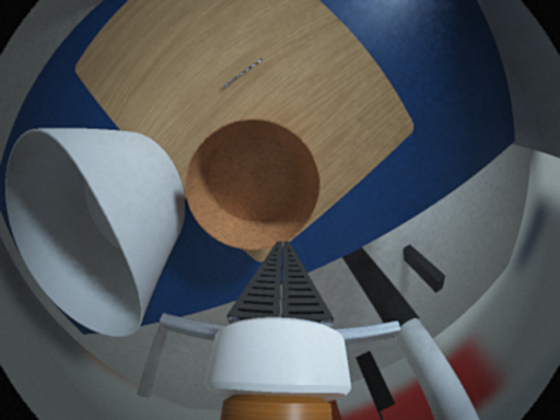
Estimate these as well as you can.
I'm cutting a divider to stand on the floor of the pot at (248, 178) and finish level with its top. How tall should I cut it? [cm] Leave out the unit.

4.4

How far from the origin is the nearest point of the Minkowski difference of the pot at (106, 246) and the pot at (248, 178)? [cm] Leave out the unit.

1.9

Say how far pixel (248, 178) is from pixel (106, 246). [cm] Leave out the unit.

24.3

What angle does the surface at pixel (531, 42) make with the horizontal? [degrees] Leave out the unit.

90

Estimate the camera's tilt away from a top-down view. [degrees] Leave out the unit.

22

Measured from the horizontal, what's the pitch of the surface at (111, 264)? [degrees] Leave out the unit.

86

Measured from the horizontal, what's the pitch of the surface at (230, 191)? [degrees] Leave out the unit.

0

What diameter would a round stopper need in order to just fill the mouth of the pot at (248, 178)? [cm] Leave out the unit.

12.4

